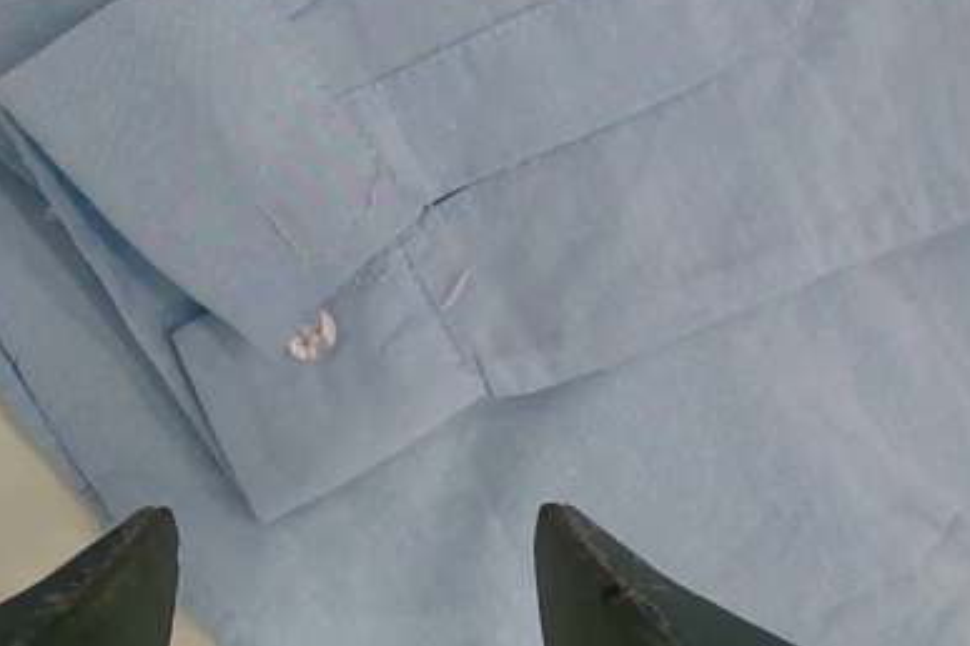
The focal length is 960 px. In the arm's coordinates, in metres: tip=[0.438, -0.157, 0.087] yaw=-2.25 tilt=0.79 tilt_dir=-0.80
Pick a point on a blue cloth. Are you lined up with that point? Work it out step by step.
Blue cloth: at (693, 153)
Going straight down, the gripper lands at: (312, 454)
Error right in the image ≈ 0.085 m
Error up in the image ≈ 0.065 m
Image right, in the arm's axes = (cos(yaw), sin(yaw)) = (cos(-2.25), sin(-2.25)) = (-0.628, -0.778)
Image up, in the arm's axes = (-sin(yaw), cos(yaw)) = (0.778, -0.628)
Move = error right × image right + error up × image up = 0.085 × (-0.628, -0.778) + 0.065 × (0.778, -0.628) = (-0.003, -0.107) m
Goal = tip + move = (0.438, -0.157) + (-0.003, -0.107) = (0.435, -0.264) m
Distance to move = √((-0.003)² + (-0.107)²) = 0.107 m
Lined up (within 0.02 m)? 0.107 ≥ 0.02, so no
